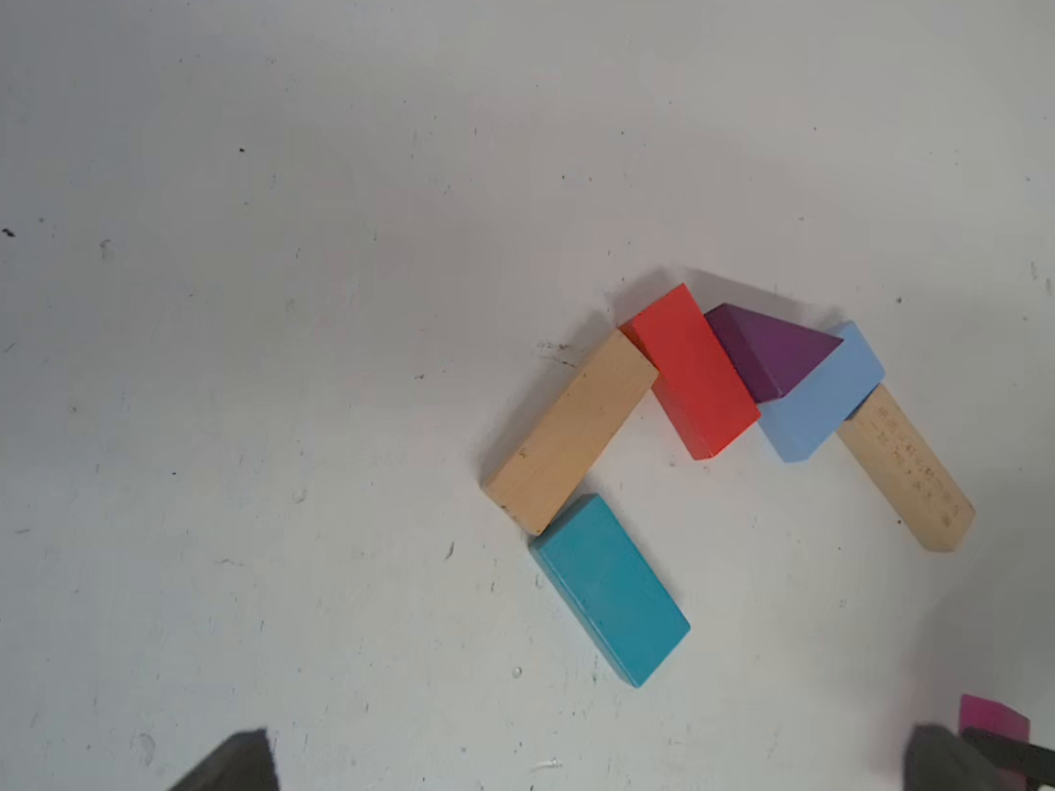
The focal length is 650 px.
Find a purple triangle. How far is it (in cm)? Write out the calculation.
Pixel: (773, 349)
Edges: (752, 396), (776, 318)
Size in the image = sqrt((776 - 752)^2 + (396 - 318)^2) = 82 px
Actual size: about 3.1 cm
Distance from the camera = focal length * actual size / size in the image = 650 * 3.1 / 82 = 24.6 cm
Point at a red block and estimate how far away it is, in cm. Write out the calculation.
Pixel: (702, 393)
Edges: (650, 306), (731, 442)
Size in the image = sqrt((731 - 650)^2 + (442 - 306)^2) = 158 px
Actual size: about 5.9 cm
Distance from the camera = focal length * actual size / size in the image = 650 * 5.9 / 158 = 24.3 cm
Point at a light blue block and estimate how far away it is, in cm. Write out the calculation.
Pixel: (587, 554)
Edges: (560, 516), (663, 660)
Size in the image = sqrt((663 - 560)^2 + (660 - 516)^2) = 177 px
Actual size: about 6.1 cm
Distance from the camera = focal length * actual size / size in the image = 650 * 6.1 / 177 = 22.4 cm
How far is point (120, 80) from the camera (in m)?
0.218
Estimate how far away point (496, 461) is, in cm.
23.9
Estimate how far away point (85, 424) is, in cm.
19.6
